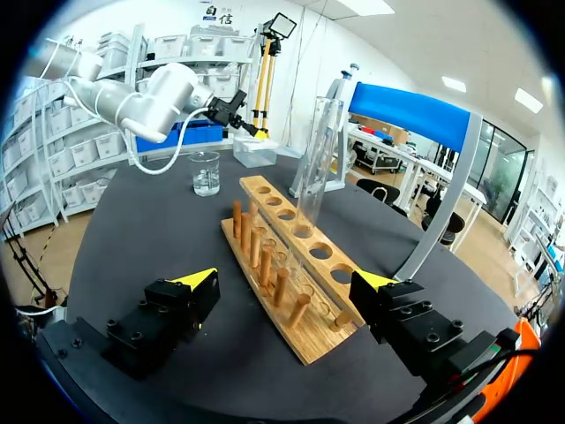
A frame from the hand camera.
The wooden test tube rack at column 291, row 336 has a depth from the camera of 15.0cm.
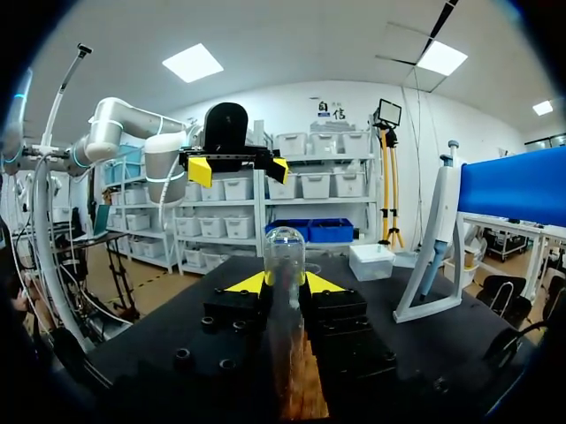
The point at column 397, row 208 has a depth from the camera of 176.8cm.
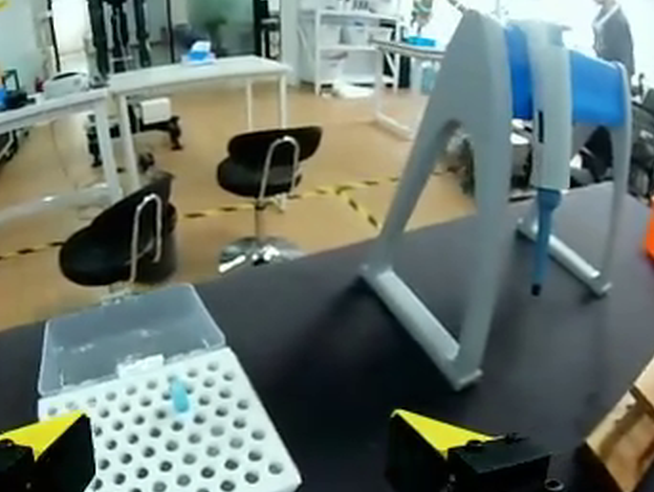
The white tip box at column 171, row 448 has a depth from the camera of 18.6cm.
